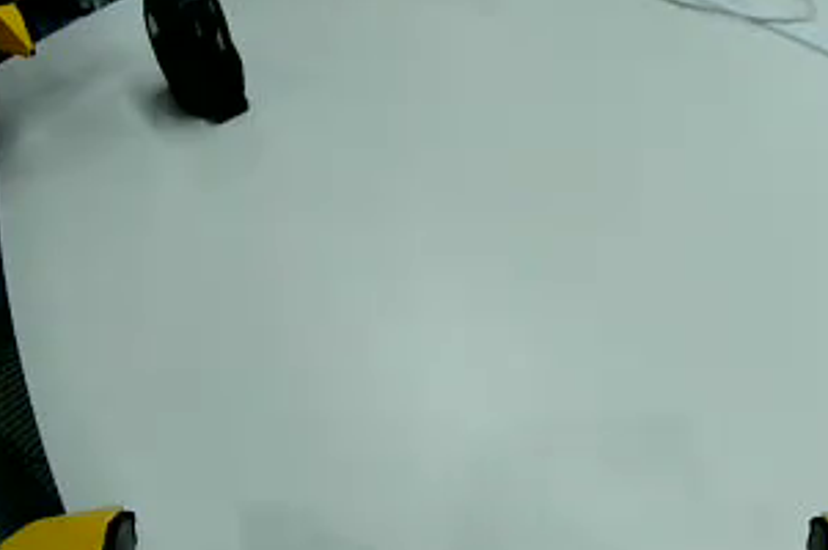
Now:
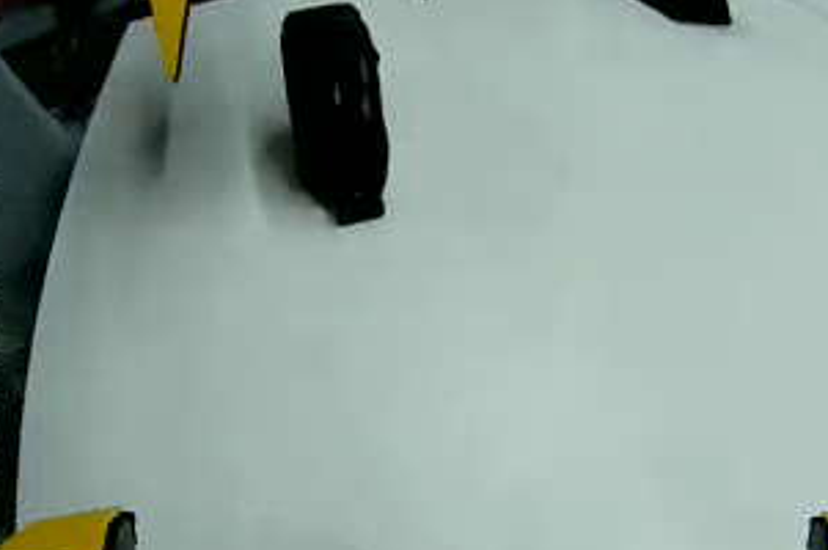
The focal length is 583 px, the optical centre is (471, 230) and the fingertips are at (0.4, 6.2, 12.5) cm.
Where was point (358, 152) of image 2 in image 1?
[221, 80]
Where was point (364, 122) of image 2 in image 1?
[221, 52]
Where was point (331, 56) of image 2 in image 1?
[186, 4]
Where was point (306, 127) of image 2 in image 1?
[177, 65]
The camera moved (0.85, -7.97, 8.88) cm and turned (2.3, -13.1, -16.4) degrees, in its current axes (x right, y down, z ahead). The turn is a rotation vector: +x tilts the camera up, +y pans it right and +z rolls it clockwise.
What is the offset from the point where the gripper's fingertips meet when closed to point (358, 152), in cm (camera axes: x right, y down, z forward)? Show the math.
In image 1: (221, 80)
Lens distortion: too large to triangulate
Depth by eye ~ 27.4 cm
Right of the camera = (x - centre x) * depth / focal length = (358 - 471) * 27.4 / 583 = -5.3 cm
Down from the camera = (y - centre y) * depth / focal length = (152 - 230) * 27.4 / 583 = -3.7 cm
From the fingertips = (right, down, depth) - fingertips = (-5.3, -3.7, 27.4) - (0.4, 6.2, 12.5) = (-5.7, -9.9, 14.9) cm
Between the fingers? no
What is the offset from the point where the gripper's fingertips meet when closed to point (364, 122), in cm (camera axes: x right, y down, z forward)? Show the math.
In image 1: (221, 52)
Lens distortion: too large to triangulate
Depth by eye ~ 27.2 cm
Right of the camera ~ -5.1 cm
Down from the camera ~ -5.2 cm
From the fingertips = (right, down, depth) - fingertips = (-5.1, -5.2, 27.2) - (0.4, 6.2, 12.5) = (-5.5, -11.4, 14.7) cm
Between the fingers? no
